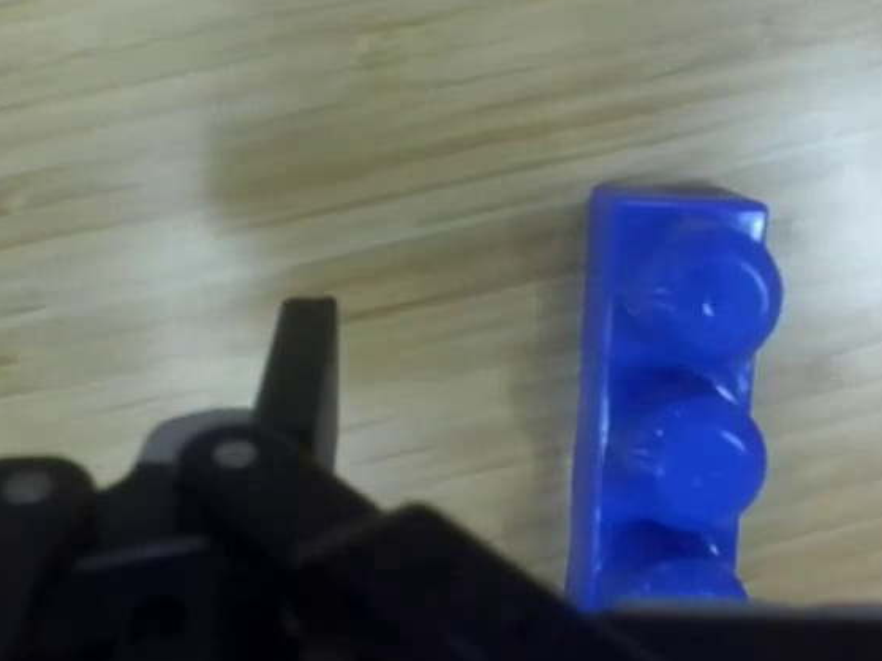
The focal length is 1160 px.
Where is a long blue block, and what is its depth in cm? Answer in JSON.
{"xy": [664, 391], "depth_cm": 22.5}
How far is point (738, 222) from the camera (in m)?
0.226
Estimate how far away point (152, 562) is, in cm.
11.0
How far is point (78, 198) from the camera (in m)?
0.232
